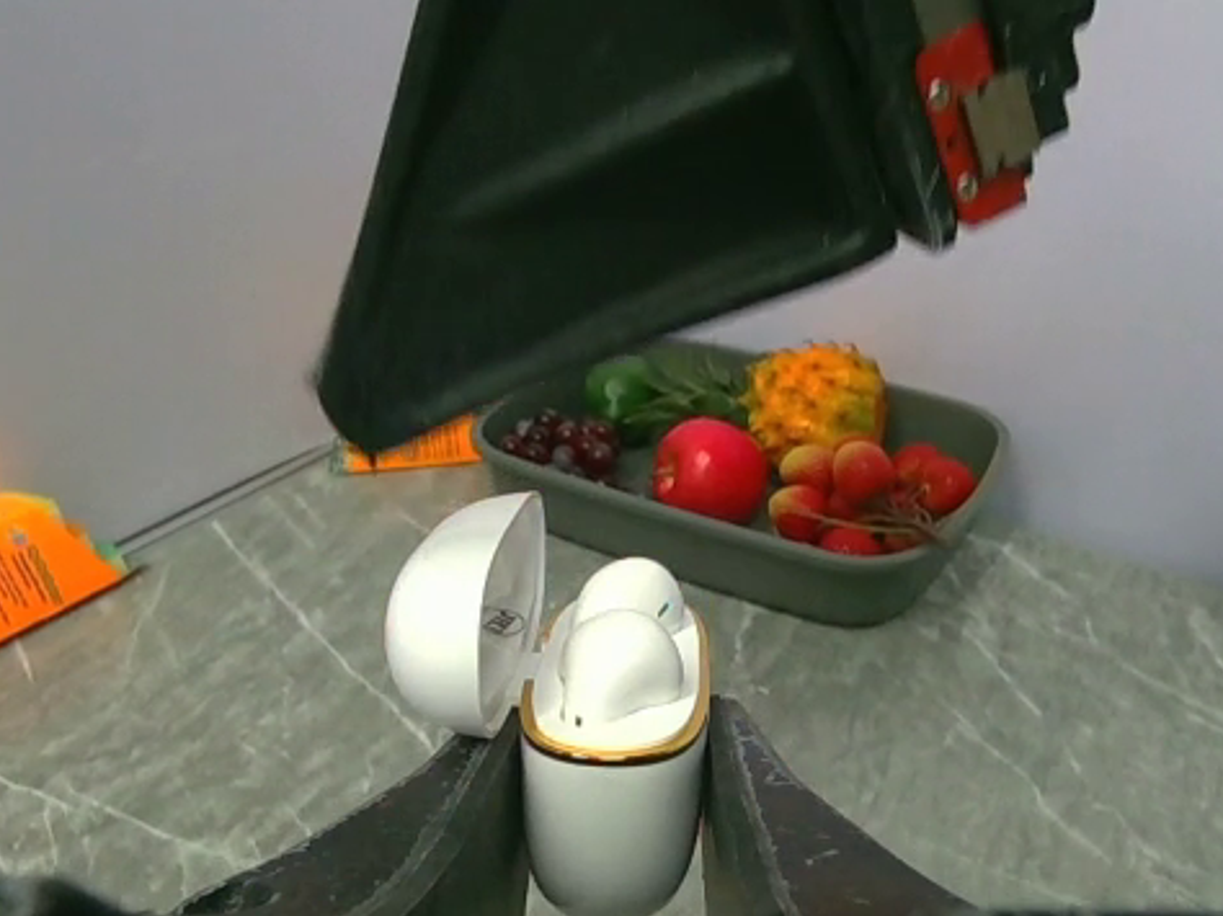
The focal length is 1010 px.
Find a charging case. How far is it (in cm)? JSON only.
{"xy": [612, 783], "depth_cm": 11.5}
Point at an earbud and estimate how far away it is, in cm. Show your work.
Pixel: (620, 661)
Edges: (560, 682), (675, 645)
Span in pixels = √((675 − 560)² + (682 − 645)²) = 121 px
True span ≈ 1.5 cm
Distance = focal length × true span / span in pixels = 1010 × 1.5 / 121 = 12.5 cm
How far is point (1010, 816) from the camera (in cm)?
51.0
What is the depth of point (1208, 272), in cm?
63.4
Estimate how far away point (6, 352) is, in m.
0.626
